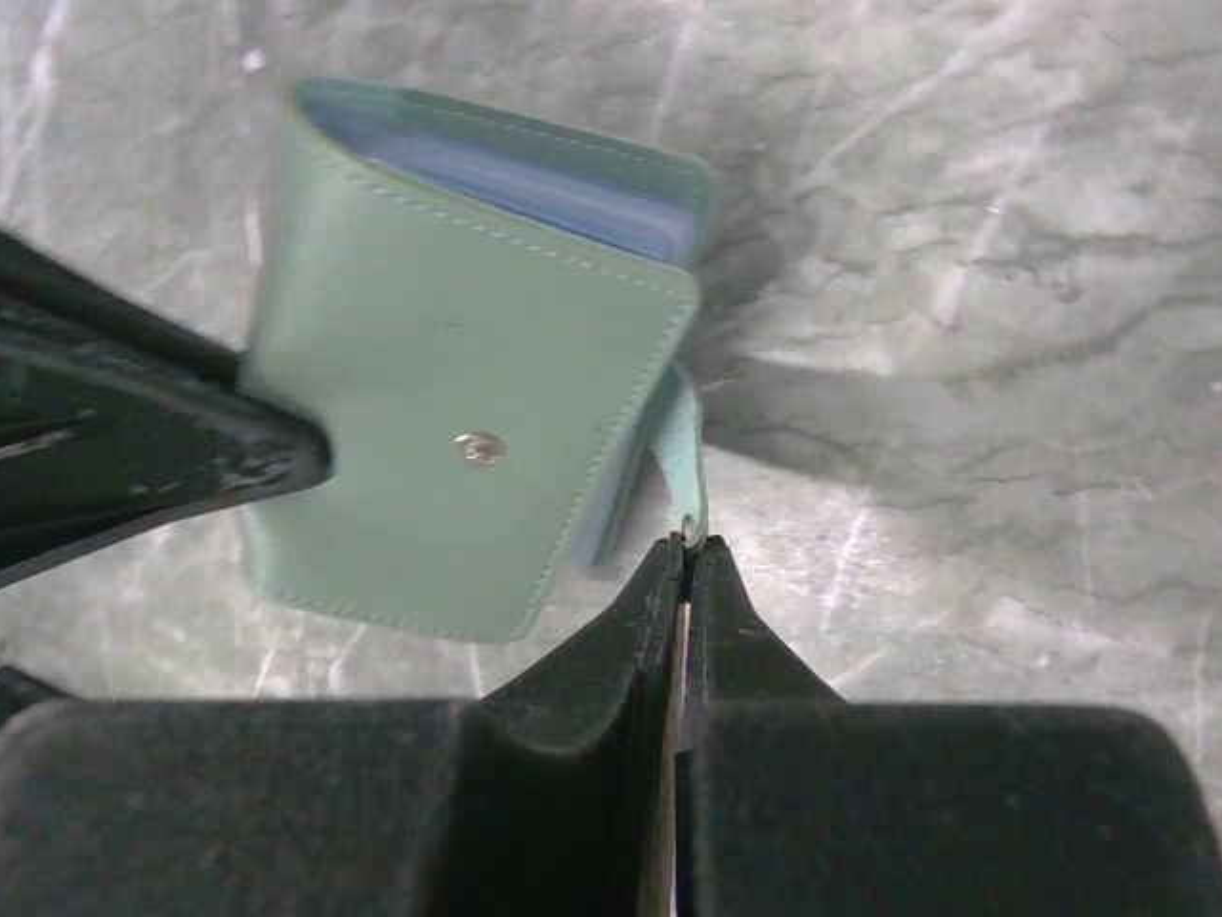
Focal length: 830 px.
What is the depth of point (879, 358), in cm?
16.5
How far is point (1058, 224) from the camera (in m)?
0.14
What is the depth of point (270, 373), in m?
0.15
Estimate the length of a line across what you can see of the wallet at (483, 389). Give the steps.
Actual span: about 11.2 cm
Edges: (445, 637), (526, 116)
Apparent span = sqrt((526 - 445)^2 + (637 - 116)^2) = 527 px
